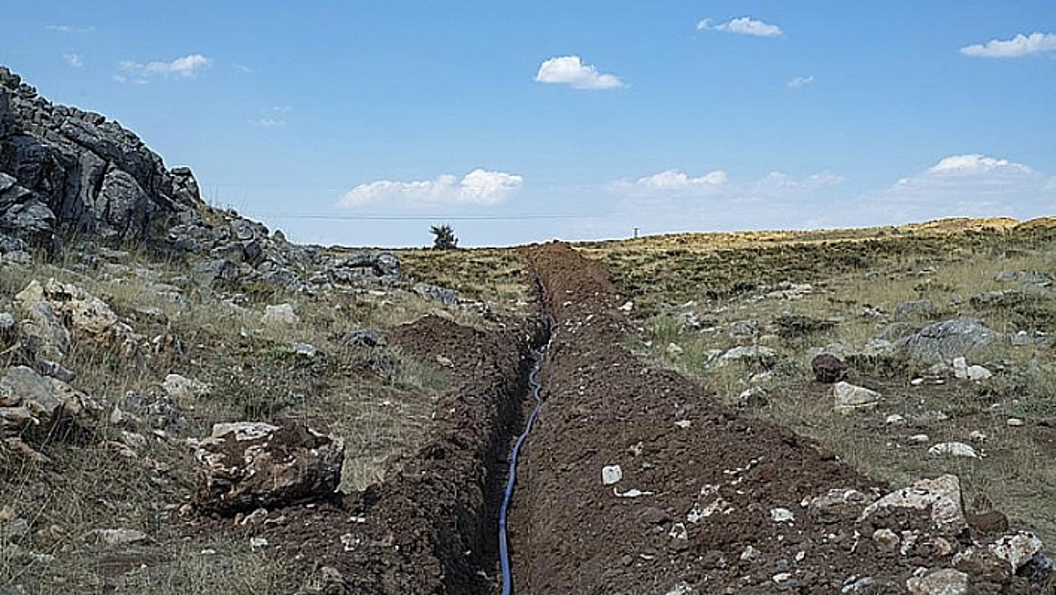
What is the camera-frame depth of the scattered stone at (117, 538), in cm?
598.4
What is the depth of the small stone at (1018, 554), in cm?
485.5
